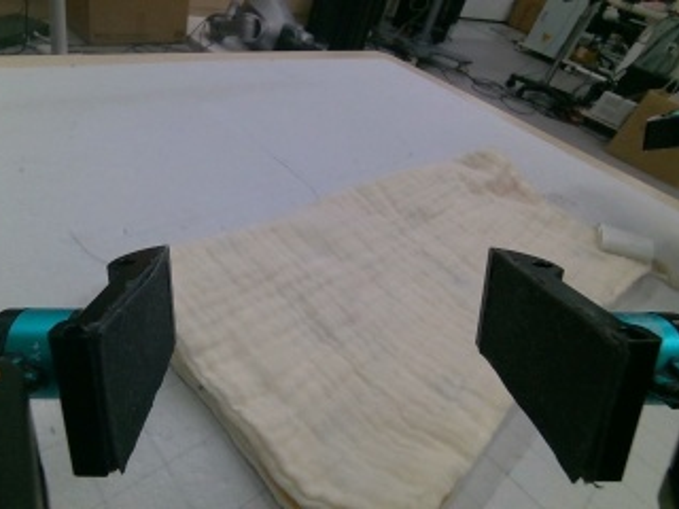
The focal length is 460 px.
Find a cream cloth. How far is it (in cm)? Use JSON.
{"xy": [329, 361], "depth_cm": 18.9}
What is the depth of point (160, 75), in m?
0.38
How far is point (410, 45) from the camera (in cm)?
319.5
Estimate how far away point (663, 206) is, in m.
0.41
